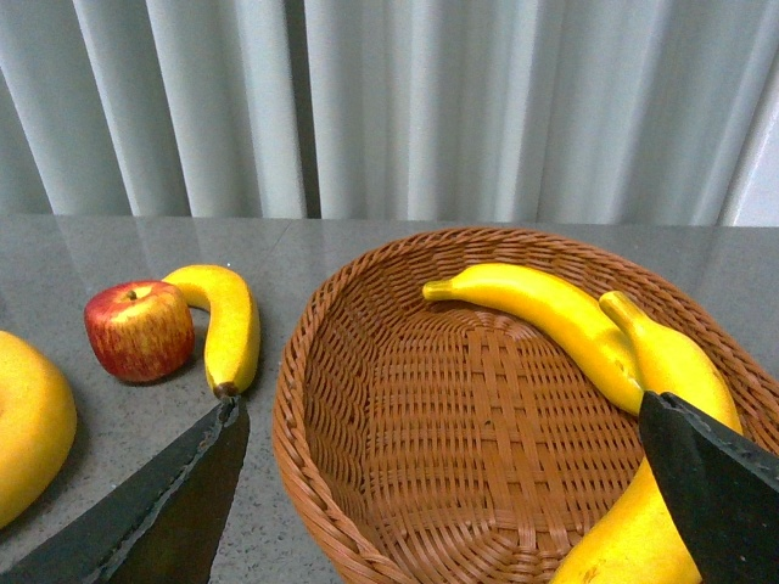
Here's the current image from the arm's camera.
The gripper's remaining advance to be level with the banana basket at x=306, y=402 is 11.4 centimetres.
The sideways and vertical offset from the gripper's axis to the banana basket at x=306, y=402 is 5.2 centimetres to the left and 10.3 centimetres down.
